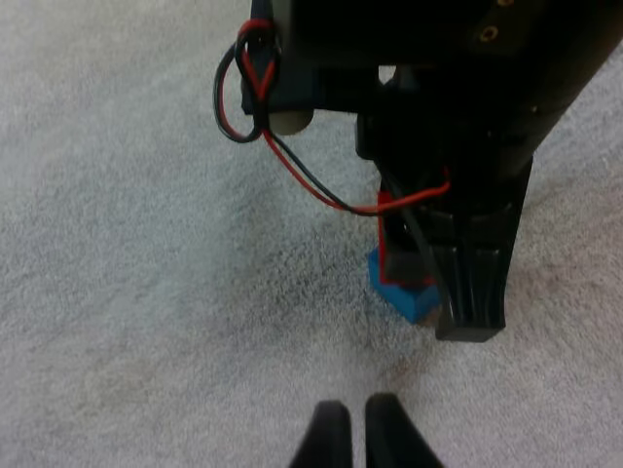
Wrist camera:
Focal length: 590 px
Depth to point <69, 159>, please.
a: 16.0 inches
b: 7.3 inches
a
How much further from the camera does point <4, 151> appear to be than point <75, 336>?
a: 0.8 inches
b: 3.6 inches
c: 1.7 inches
d: 0.4 inches
b
From the camera, how far is point <80, 148>?
a: 7.8 inches
b: 33.2 inches
c: 3.8 inches
d: 16.1 inches
d
How far does point <222, 15> lie from the point of view of this shot?
a: 18.3 inches
b: 11.4 inches
a
does the camera sit more than 40 inches from point <90, 46>
a: Yes
b: No
b
How far do you reckon point <485, 252> is from point <80, 148>?
a: 4.7 inches
b: 7.5 inches
c: 19.1 inches
d: 12.0 inches
d
